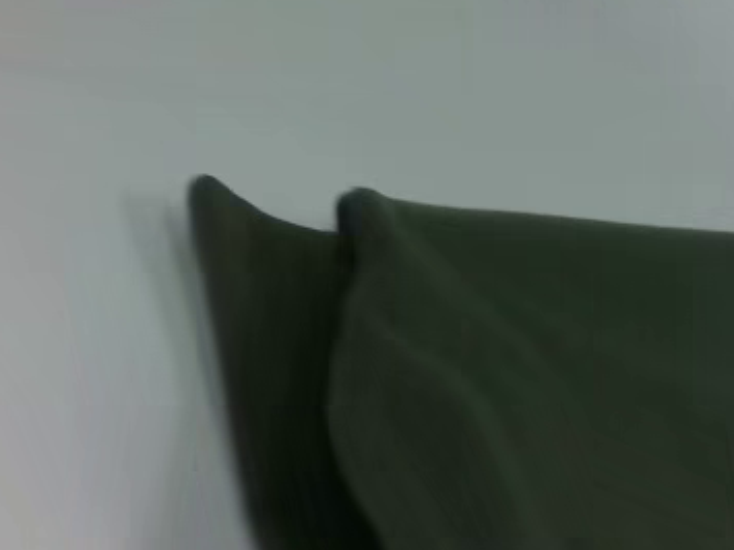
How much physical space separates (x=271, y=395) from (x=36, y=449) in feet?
0.20

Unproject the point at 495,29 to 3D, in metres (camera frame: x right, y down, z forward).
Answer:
(0.053, -0.102, 0.522)

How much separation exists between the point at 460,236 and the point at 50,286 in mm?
134

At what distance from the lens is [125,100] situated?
0.38 meters

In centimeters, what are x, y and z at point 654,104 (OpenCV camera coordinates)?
(11.8, -7.0, 52.4)

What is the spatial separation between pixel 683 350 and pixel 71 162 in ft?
0.62

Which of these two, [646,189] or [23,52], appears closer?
[23,52]

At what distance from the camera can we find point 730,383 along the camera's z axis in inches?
15.00

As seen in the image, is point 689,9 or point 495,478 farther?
point 689,9

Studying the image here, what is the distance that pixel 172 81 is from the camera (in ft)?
1.30

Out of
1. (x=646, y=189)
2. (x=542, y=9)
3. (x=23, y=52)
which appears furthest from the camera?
(x=542, y=9)

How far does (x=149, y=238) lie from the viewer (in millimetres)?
336

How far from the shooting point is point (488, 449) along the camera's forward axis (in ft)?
1.03

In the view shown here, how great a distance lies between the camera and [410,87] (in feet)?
1.49

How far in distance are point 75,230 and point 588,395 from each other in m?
0.14

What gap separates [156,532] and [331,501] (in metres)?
0.04

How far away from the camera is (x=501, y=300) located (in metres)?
0.37

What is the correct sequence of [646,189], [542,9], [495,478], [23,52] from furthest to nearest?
[542,9] > [646,189] > [23,52] > [495,478]

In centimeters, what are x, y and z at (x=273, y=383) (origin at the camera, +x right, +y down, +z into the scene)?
(-2.3, 2.7, 31.1)

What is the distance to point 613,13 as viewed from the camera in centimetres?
58.7

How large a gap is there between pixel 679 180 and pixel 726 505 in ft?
0.57

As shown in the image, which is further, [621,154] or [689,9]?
[689,9]

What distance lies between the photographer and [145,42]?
1.346 feet
